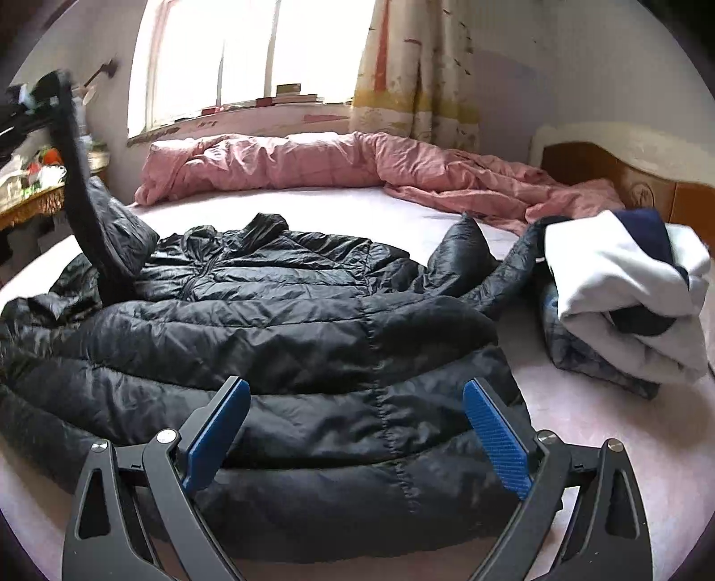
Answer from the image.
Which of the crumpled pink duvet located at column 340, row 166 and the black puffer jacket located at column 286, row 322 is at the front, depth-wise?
The black puffer jacket.
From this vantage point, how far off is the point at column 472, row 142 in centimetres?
Around 106.9 cm.
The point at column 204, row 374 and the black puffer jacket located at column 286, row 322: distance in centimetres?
Around 6.0 cm.
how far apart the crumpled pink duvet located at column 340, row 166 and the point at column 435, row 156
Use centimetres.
Around 32.6 cm.
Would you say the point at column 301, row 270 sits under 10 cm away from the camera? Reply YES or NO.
NO.
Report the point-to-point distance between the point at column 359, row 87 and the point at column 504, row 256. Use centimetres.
Around 96.3 cm.
